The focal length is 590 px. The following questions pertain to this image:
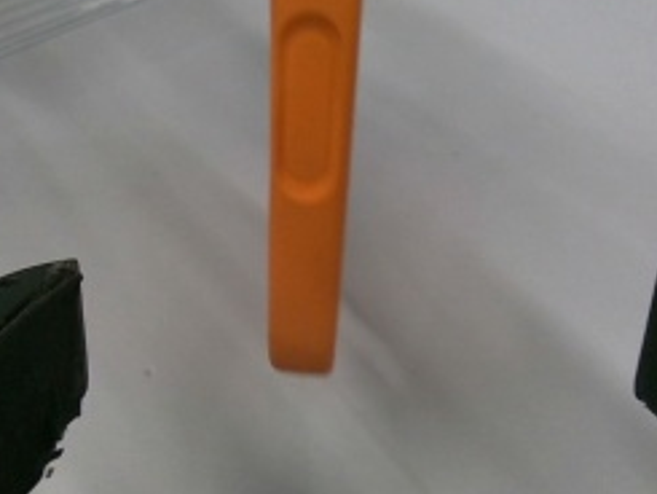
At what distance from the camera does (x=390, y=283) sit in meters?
0.176

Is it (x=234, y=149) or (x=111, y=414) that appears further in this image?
(x=234, y=149)

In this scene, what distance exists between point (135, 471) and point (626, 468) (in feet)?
0.395

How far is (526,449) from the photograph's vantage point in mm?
148

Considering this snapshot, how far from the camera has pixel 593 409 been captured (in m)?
0.154

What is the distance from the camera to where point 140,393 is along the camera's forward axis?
0.505 feet

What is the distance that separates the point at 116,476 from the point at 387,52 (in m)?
0.188

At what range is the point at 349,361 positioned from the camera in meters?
0.161

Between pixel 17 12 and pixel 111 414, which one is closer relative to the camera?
pixel 111 414

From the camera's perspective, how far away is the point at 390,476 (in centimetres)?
14.3

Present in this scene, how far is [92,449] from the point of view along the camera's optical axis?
145 mm

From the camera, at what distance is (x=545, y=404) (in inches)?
6.10

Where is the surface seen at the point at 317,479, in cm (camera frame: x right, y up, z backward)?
(-0.3, -5.6, -14.2)

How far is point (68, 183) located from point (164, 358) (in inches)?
3.07

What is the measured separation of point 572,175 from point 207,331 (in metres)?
0.133

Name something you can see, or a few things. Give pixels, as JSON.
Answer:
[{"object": "case", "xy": [315, 143]}]

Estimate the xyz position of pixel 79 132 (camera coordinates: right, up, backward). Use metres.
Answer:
(-0.093, 0.042, -0.212)

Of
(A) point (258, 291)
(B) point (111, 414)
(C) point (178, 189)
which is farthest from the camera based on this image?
(C) point (178, 189)
